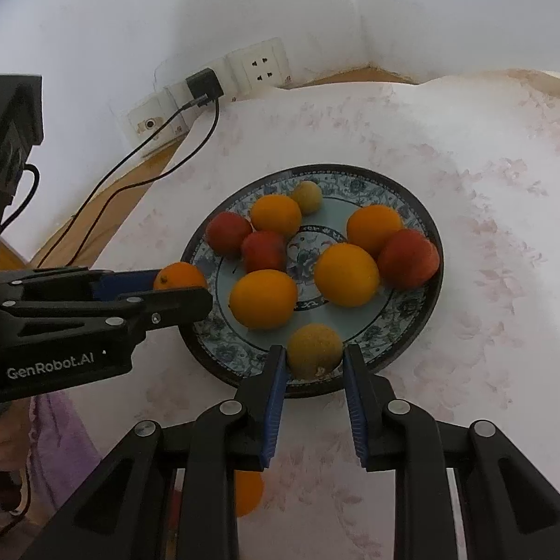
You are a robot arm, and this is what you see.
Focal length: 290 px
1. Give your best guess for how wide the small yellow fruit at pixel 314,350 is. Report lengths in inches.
about 1in
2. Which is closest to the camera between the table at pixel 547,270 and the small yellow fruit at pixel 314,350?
the small yellow fruit
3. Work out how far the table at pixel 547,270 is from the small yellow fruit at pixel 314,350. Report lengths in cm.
about 17cm
